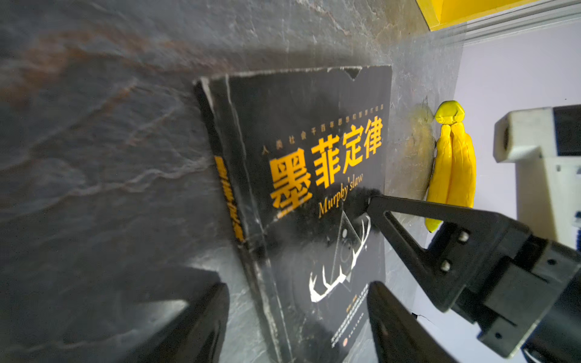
If this photo were flipped top to bottom, would the yellow banana toy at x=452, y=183 appear to the left or right of the black book? Return JSON.
Answer:
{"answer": "right"}
Suppose a sound pulse were emitted from the camera. Which would it hit sooner, the black book or the yellow banana toy? Return JSON.
Answer:
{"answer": "the black book"}
To push the yellow banana toy aside, should the gripper travel along the left or right part of the frame? Return JSON.
Answer:
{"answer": "right"}
If the only one of the yellow banana toy and the black book left unmoved is the one nearest the lens, is the black book left unmoved? Return JSON.
Answer:
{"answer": "yes"}
